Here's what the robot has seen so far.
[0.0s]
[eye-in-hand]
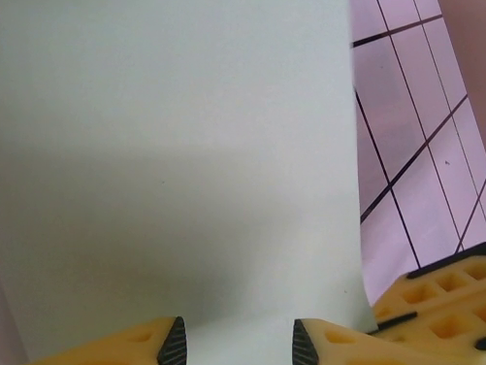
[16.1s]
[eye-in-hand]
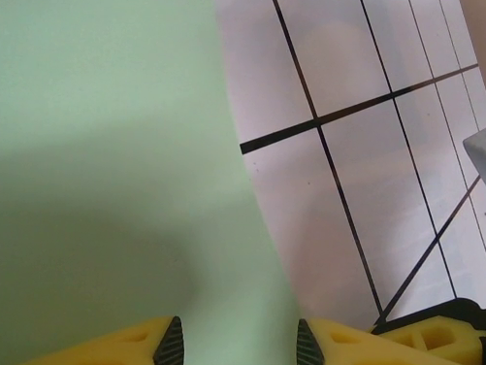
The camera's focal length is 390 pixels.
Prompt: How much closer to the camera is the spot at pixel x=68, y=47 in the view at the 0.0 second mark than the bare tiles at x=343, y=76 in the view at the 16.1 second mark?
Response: 9.3 centimetres

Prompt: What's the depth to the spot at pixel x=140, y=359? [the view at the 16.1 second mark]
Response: 6.7 centimetres

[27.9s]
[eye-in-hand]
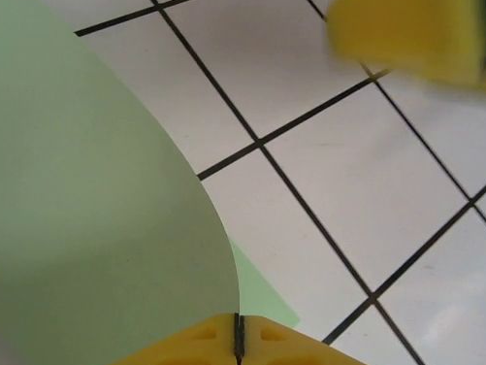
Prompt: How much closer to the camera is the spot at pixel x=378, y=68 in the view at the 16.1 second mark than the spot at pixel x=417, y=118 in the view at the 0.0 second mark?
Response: 9.6 centimetres

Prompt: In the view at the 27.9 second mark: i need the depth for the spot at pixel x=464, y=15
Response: 7.1 centimetres

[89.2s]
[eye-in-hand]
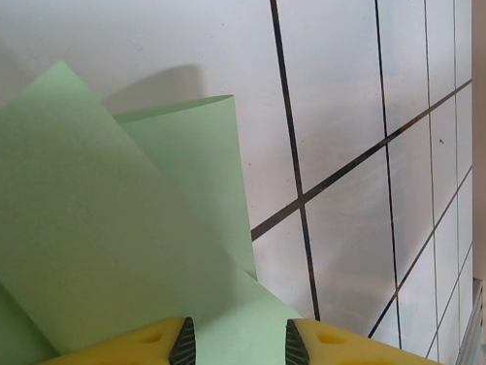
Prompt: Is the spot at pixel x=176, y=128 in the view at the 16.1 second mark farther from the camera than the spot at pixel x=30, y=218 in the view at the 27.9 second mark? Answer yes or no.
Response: no

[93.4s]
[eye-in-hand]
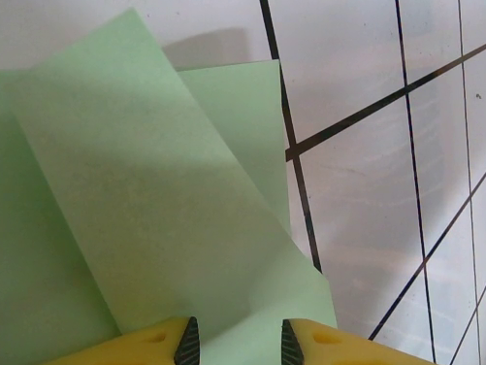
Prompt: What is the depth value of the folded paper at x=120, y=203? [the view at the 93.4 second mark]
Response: 8.1 centimetres

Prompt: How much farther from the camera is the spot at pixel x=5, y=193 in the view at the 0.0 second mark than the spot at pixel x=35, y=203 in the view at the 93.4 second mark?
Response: 2.9 centimetres

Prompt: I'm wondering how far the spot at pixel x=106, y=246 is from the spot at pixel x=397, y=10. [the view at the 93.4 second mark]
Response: 17.6 centimetres

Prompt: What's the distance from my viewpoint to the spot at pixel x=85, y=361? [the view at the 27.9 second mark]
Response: 14.8 centimetres

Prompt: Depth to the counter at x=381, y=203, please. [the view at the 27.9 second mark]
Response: 22.0 centimetres

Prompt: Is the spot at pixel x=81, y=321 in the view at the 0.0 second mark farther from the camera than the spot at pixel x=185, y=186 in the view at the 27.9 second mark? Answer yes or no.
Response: no

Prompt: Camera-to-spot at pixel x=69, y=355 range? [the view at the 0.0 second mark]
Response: 6.9 centimetres

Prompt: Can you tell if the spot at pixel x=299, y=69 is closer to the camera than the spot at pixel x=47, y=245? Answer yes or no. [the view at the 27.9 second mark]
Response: no

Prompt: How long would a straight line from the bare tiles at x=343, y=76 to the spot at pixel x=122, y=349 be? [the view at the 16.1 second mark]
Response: 17.9 centimetres

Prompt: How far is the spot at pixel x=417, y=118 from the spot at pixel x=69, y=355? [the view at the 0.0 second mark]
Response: 33.9 centimetres

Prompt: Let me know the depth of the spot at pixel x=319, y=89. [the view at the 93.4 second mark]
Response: 14.0 centimetres

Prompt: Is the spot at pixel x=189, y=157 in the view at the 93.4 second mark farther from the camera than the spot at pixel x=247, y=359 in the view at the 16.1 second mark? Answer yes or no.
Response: no

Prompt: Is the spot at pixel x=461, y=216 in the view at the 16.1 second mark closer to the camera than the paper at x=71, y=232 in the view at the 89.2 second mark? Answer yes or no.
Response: no

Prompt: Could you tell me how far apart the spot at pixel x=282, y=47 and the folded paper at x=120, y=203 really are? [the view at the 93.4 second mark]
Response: 7.4 centimetres

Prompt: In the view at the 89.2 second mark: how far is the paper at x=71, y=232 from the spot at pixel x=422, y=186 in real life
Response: 27.3 centimetres

